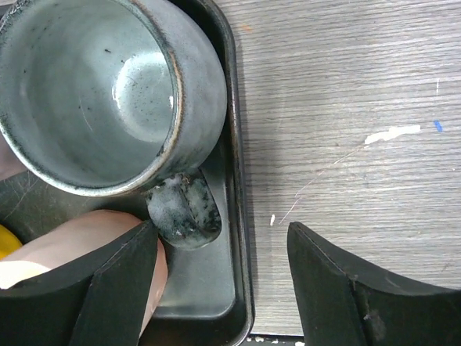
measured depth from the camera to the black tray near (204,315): 0.24 m
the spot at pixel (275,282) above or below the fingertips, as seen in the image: below
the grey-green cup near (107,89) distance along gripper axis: 0.09 m
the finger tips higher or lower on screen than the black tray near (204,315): higher
